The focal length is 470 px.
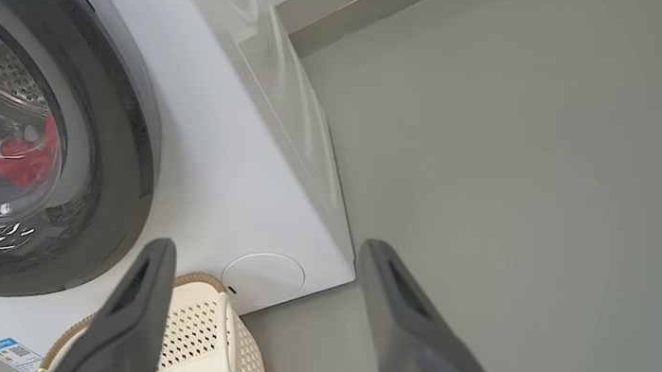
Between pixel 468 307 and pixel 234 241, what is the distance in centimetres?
29.7

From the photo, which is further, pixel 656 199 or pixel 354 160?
pixel 354 160

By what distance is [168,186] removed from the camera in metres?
0.502

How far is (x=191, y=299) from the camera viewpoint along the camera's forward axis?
0.607 metres

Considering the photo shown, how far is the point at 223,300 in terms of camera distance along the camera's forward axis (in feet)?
1.748

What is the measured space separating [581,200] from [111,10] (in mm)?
591

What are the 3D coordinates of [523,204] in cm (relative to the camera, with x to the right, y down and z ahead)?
(25.3, 2.7, 67.4)

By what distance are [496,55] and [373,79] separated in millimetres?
244

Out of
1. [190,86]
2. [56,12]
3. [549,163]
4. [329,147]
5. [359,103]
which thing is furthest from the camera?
[359,103]

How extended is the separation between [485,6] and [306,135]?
0.653 m

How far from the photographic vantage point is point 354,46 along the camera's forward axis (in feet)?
4.002

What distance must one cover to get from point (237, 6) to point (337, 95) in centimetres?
55.8

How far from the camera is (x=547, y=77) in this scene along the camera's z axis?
2.795ft

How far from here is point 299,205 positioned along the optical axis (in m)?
0.545

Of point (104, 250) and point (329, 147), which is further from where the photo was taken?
point (329, 147)

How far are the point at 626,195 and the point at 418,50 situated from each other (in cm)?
57.6

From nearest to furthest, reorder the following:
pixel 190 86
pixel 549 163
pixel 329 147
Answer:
pixel 190 86 → pixel 549 163 → pixel 329 147

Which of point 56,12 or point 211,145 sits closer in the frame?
point 56,12

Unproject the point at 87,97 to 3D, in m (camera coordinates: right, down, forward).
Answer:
(-0.209, -0.078, 0.376)

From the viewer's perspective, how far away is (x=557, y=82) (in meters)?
0.832

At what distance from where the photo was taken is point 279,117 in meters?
0.544

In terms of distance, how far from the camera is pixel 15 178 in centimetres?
55.0

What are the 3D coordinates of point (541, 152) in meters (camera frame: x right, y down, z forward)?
(0.298, -0.046, 0.733)
